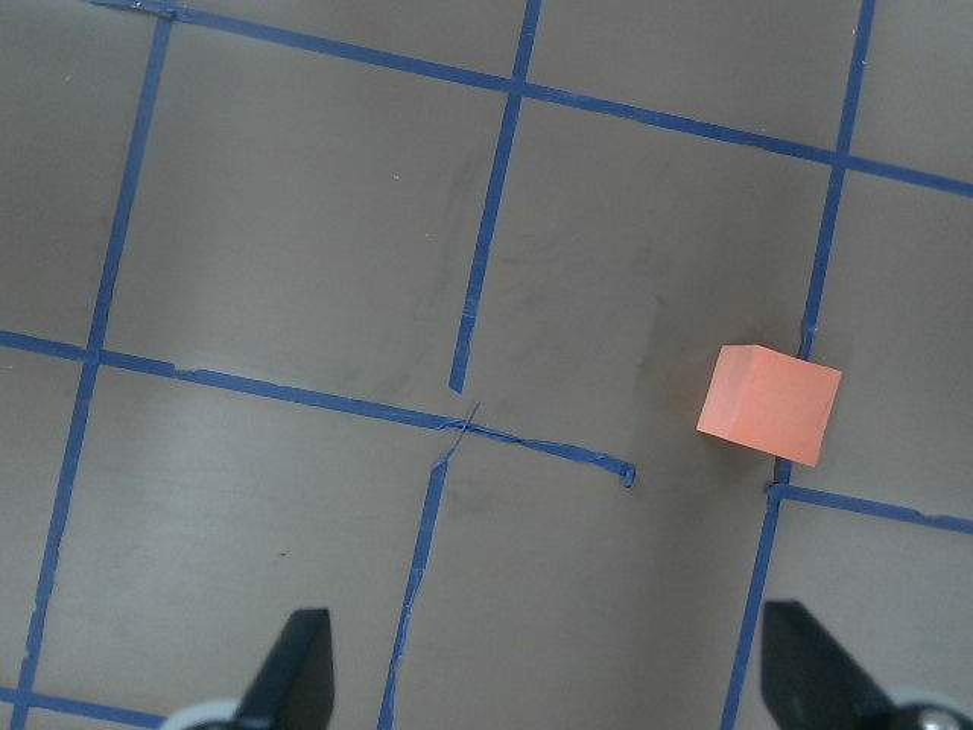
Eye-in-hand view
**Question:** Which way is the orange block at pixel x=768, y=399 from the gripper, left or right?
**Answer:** Right

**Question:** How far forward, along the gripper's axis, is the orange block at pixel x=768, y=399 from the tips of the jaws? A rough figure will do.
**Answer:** 11 inches

